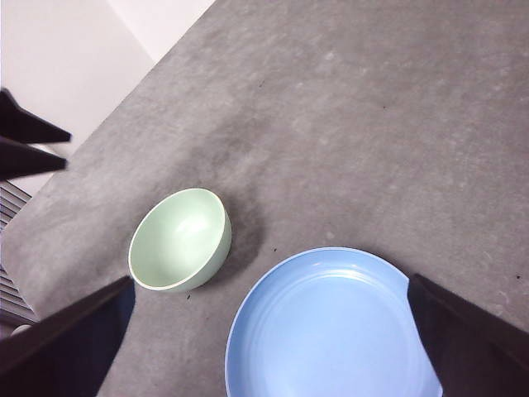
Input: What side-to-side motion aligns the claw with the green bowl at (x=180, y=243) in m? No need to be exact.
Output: 0.12m to the left
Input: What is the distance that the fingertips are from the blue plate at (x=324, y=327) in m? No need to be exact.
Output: 0.27m
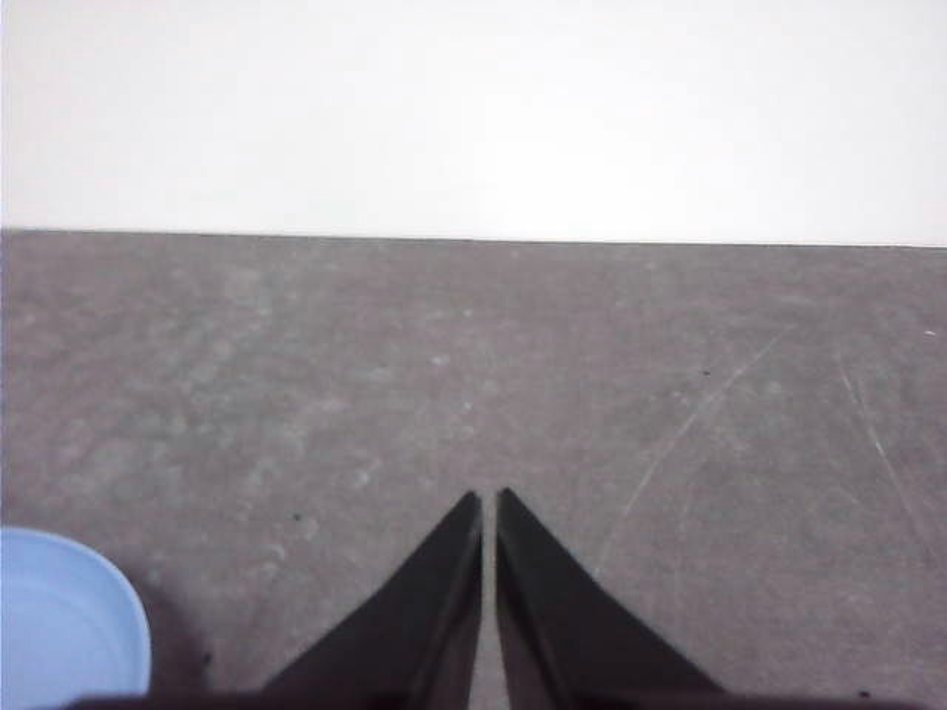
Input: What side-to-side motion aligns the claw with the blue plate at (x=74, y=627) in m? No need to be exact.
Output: 0.16m to the left
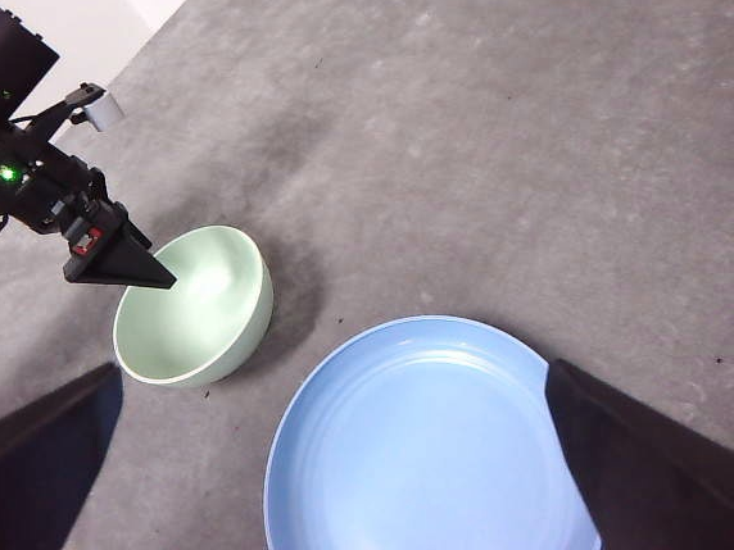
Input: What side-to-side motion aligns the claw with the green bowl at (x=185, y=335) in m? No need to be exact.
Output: 0.12m to the left
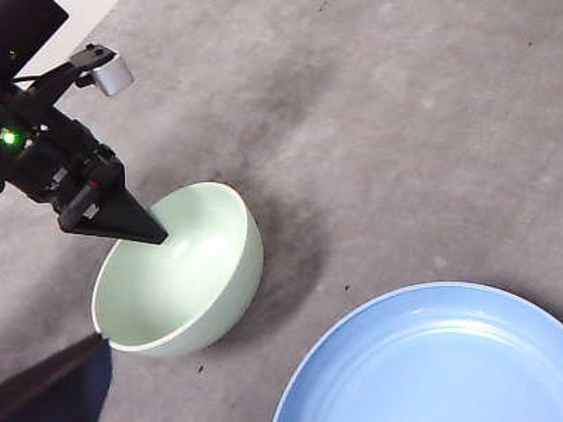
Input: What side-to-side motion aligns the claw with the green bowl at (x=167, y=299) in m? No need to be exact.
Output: 0.14m to the left
